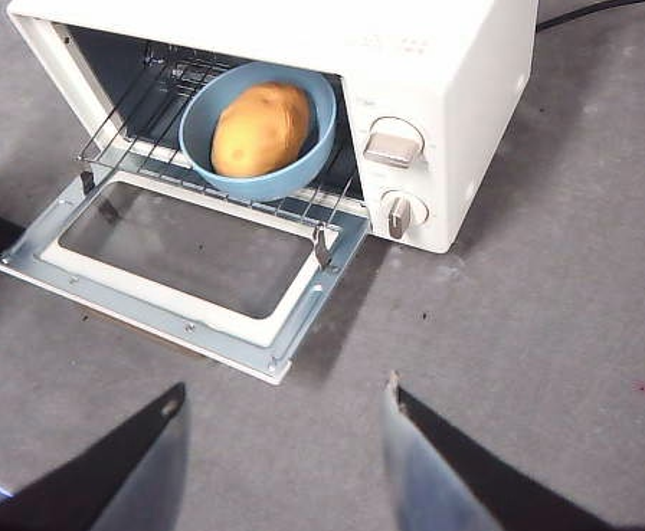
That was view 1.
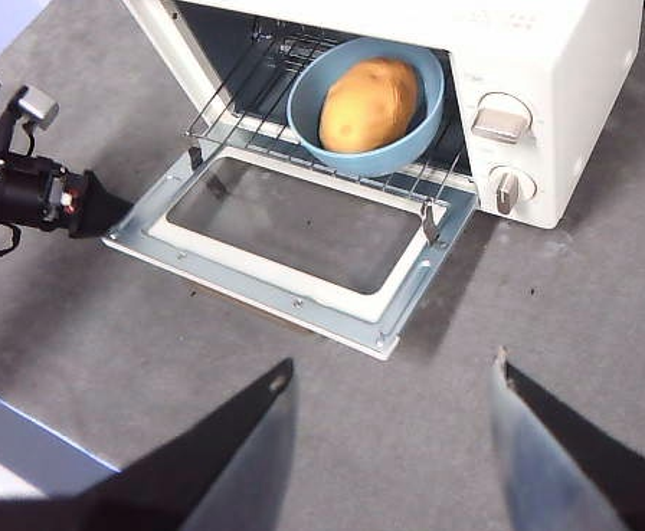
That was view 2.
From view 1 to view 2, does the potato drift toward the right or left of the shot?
right
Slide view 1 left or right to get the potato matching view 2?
right
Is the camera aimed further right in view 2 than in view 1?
no
